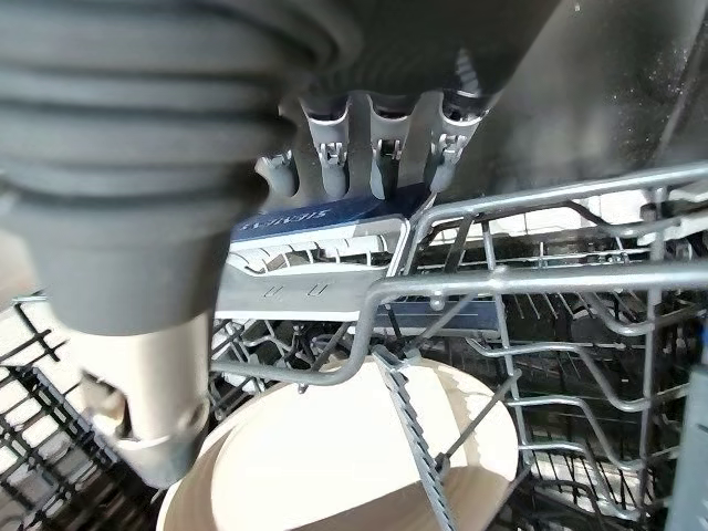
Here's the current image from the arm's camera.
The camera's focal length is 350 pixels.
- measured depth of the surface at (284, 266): 25.5 cm.
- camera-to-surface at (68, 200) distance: 4.5 cm.
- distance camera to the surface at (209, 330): 7.1 cm.
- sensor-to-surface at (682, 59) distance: 16.7 cm.
